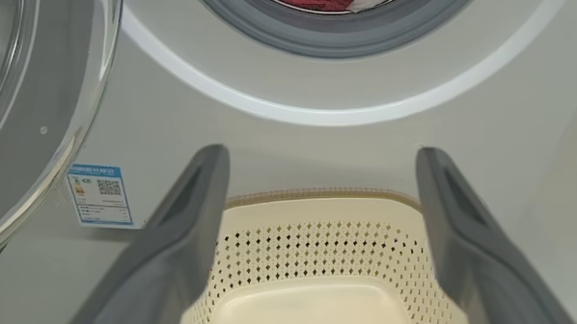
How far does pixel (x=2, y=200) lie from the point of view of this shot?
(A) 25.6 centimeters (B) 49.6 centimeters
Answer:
(A)
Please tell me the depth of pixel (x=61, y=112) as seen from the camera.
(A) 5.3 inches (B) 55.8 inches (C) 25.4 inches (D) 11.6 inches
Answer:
(D)
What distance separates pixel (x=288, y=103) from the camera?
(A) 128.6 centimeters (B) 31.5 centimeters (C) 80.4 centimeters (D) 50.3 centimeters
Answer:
(D)
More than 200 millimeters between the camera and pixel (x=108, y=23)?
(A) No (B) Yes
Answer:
(B)
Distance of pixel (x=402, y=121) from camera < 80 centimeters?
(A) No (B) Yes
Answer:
(B)
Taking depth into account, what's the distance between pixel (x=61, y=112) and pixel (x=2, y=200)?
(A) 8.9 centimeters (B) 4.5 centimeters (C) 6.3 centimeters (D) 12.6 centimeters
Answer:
(C)
